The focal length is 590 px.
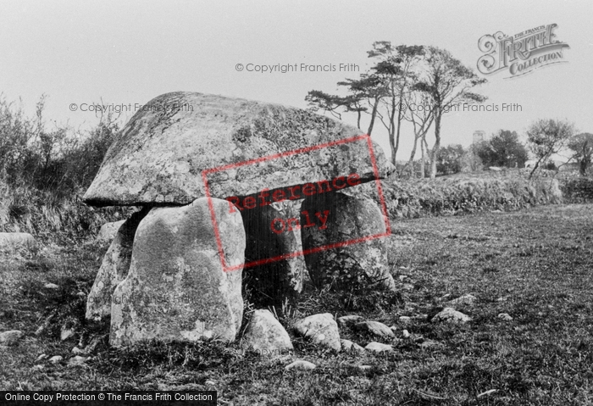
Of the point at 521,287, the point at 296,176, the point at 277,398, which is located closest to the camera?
the point at 277,398

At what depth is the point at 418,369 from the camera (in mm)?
5664

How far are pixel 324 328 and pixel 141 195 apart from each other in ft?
8.41

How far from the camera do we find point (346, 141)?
806cm

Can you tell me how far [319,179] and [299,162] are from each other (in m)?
0.39

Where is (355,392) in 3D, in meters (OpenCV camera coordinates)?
(0.51, 1.65, 5.18)

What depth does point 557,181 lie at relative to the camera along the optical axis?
93.0ft

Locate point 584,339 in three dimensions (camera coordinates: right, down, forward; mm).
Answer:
(3098, 1465, 6367)

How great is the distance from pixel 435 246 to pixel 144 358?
9443 mm

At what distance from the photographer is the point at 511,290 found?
910cm

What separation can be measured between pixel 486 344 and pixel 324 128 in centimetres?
342

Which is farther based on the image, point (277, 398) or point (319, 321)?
point (319, 321)

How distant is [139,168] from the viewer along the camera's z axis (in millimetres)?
6934

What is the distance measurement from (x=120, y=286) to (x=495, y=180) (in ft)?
70.2

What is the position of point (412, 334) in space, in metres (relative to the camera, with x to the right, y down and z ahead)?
(1.38, 1.57, 7.09)

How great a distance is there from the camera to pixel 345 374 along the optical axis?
222 inches

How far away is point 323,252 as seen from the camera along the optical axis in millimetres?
9086

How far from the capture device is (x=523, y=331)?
686 cm

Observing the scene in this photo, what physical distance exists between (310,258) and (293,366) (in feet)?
12.0

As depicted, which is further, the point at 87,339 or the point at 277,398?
the point at 87,339

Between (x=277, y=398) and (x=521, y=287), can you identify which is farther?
(x=521, y=287)

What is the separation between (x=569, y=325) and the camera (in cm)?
701

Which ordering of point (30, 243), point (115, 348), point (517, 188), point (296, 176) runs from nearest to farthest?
point (115, 348) → point (296, 176) → point (30, 243) → point (517, 188)
